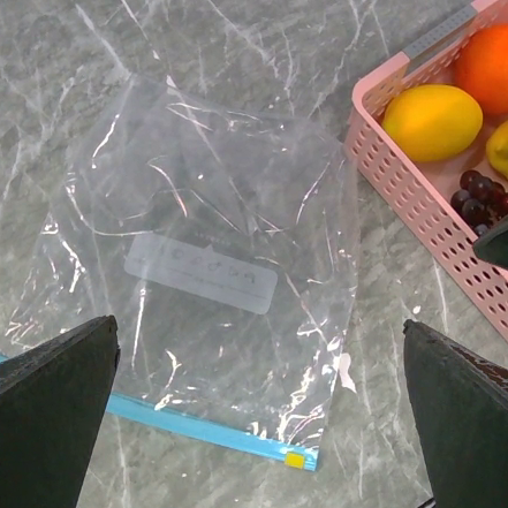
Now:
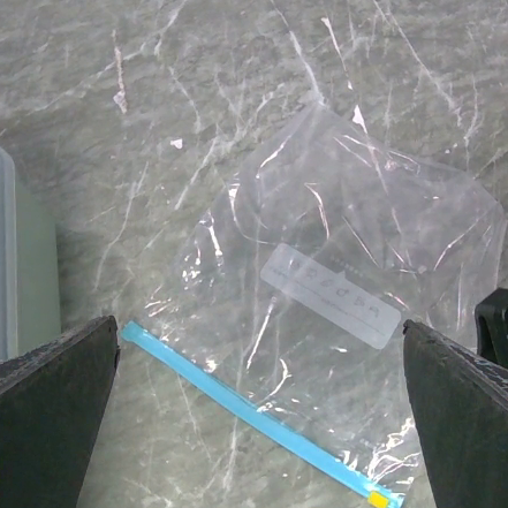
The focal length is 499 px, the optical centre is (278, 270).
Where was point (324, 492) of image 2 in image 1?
[227, 479]
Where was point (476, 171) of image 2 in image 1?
[303, 120]
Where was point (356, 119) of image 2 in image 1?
[171, 90]
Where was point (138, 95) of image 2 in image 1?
out of view
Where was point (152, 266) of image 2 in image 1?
out of view
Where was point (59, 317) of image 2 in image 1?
out of view
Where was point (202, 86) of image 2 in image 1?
out of view
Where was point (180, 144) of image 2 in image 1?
out of view
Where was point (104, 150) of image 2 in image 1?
out of view
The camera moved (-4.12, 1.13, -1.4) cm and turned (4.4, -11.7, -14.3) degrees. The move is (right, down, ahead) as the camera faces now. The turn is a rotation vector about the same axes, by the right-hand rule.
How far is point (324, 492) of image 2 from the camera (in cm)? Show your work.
Same point in image 1: (227, 479)
Lens distortion: small
Corrected for the turn = (227, 479) rotated by (-4.4, 11.7, 14.3) degrees = (272, 516)
Disparity in x = 272 - 324 = -52 px
Pixels from centre = 272 - 278 = -6 px
Depth = (focal length * move right - pixels from centre * move ahead) / disparity = (499 * (-4.12) - (-6) * (-1.4)) / (-52) = (-2055.88 - 8.4) / (-52) = -2064.28 / (-52) = 39.7 cm
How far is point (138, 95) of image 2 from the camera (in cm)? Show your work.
Same point in image 1: out of view, so can't triangulate
Depth by eye ≈ 49.9 cm
